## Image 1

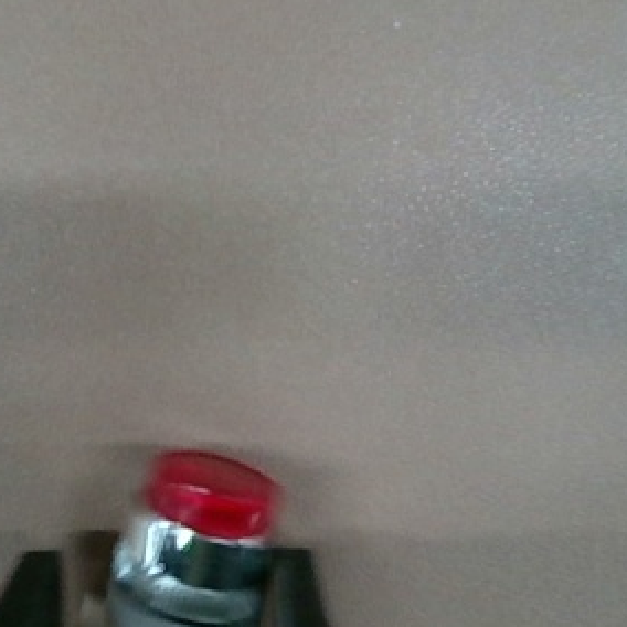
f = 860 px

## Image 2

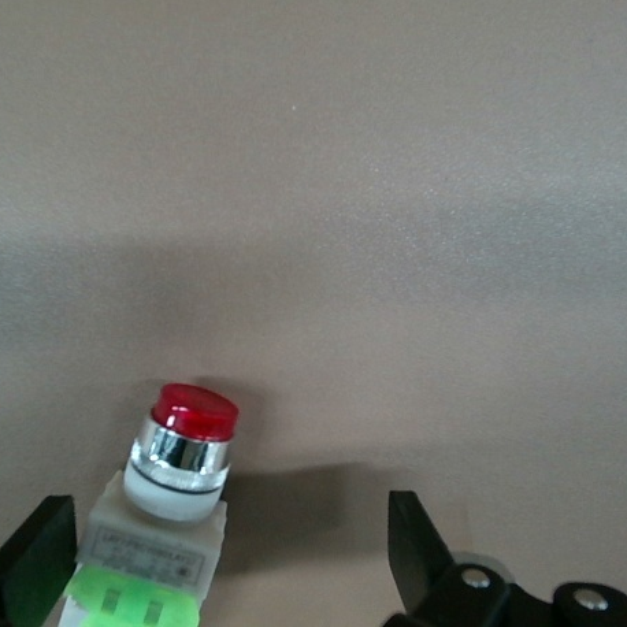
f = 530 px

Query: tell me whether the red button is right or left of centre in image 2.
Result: left
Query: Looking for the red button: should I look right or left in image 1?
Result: left
